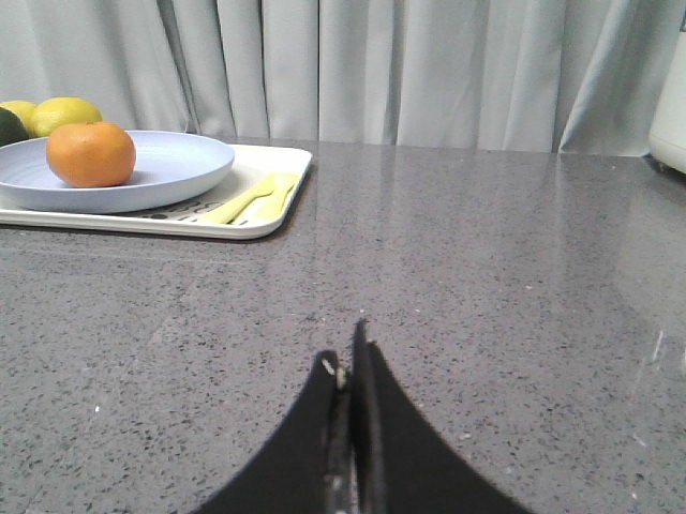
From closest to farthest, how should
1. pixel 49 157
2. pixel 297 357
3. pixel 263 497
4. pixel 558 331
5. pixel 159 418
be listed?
pixel 263 497 → pixel 159 418 → pixel 297 357 → pixel 558 331 → pixel 49 157

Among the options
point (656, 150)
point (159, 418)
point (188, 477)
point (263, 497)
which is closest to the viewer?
point (263, 497)

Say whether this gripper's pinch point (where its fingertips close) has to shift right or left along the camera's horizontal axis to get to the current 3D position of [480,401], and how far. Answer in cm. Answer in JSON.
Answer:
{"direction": "right", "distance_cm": 6.4}

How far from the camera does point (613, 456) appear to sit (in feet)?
0.733

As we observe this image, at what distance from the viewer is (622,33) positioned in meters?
0.654

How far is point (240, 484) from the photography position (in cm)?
6.7

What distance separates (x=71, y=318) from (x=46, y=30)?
590mm

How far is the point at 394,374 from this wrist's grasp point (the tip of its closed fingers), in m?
0.158

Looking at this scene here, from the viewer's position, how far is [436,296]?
34.5 cm

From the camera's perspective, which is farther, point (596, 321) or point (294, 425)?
point (596, 321)

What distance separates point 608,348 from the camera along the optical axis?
29.7cm

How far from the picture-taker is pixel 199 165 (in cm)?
56.2

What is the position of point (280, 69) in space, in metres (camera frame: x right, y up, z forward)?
(-0.082, 0.242, 0.729)

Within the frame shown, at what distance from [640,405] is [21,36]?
0.838 m

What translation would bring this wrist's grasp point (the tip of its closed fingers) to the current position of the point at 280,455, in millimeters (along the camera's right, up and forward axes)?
(-11, 2, -42)

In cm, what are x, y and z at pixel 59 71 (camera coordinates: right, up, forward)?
(-39.3, 24.4, 74.8)

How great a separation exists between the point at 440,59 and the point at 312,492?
0.700 metres

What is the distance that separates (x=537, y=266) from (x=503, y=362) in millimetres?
136

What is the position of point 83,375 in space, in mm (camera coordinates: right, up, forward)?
(-124, -63, 258)

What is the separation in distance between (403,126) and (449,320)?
0.470m

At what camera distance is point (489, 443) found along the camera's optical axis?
227 mm

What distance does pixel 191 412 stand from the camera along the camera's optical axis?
0.237 metres

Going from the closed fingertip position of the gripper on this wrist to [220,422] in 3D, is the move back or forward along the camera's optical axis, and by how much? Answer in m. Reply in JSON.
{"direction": "forward", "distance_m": 0.116}

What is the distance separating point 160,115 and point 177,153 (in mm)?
208

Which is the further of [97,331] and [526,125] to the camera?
[526,125]

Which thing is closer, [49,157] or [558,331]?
[558,331]

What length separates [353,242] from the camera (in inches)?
16.58
